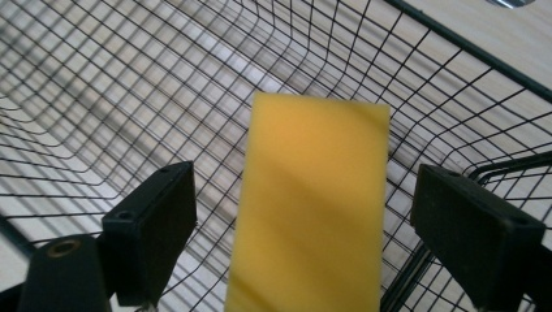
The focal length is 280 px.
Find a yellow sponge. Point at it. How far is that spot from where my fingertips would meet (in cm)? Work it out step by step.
Where the fingertips would meet: at (297, 172), depth ≈ 11.2 cm
Yellow sponge: at (305, 263), depth ≈ 12.5 cm
Ahead = object depth - fingertip depth = 12.5 - 11.2 = 1.3 cm
Right of the fingertips ≈ 0.4 cm
Down from the fingertips ≈ 4.1 cm
Straight-line distance = √(ahead² + right² + down²) = √(1.3² + 0.4² + 4.1²) = 4.3 cm
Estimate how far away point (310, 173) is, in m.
0.13
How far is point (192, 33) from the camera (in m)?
0.19
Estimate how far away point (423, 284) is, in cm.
15.7
